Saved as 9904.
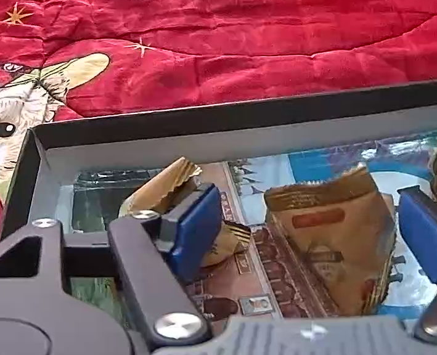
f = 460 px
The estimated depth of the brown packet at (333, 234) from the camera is 6.3 inches.
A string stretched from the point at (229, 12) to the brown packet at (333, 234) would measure 9.2 inches.
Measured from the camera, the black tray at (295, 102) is 8.2 inches away.
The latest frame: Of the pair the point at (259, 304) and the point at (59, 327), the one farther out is the point at (259, 304).
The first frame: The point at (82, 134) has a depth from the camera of 8.2 inches.
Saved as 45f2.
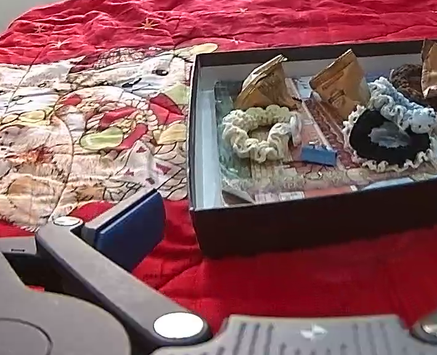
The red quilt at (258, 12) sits 23.3 inches from the camera.
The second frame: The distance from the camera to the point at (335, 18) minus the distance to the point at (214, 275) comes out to 11.6 inches.
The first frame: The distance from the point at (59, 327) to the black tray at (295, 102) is 6.5 inches.
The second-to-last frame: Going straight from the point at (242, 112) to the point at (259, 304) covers 3.4 inches.
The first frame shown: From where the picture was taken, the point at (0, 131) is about 10.2 inches away.
